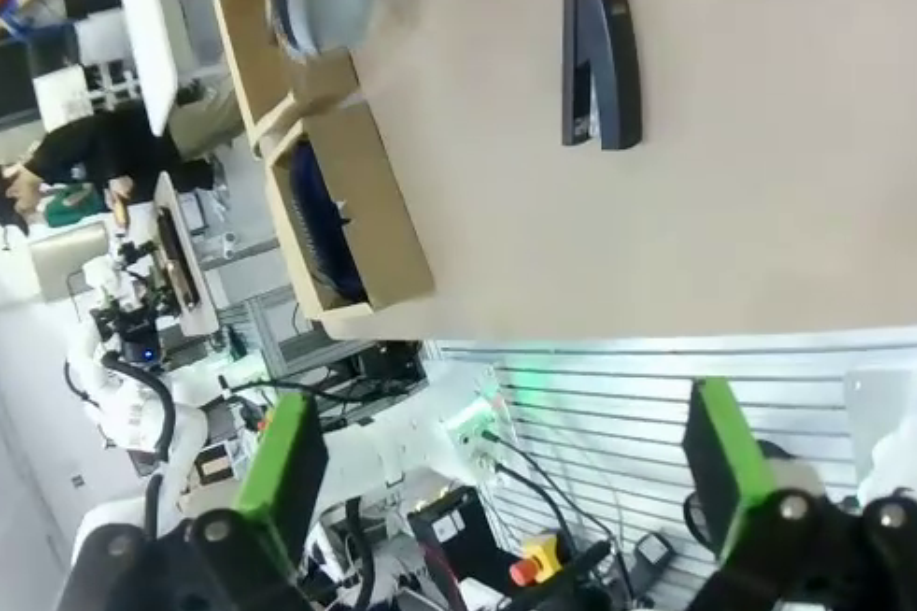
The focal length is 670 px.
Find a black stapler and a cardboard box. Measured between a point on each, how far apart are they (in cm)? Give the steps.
Black stapler: at (602, 77), depth ≈ 44.6 cm
Cardboard box: at (348, 148), depth ≈ 76.9 cm
Difference in the image plane ≈ 23.0 cm
Depth difference = 76.9 − 44.6 = 32.3 cm
Straight-line distance = √(difference in the image plane² + depth difference²) = √(23.0² + 32.3²) = 39.7 cm
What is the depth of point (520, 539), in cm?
111.2
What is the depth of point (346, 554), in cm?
237.3
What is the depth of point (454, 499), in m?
2.305
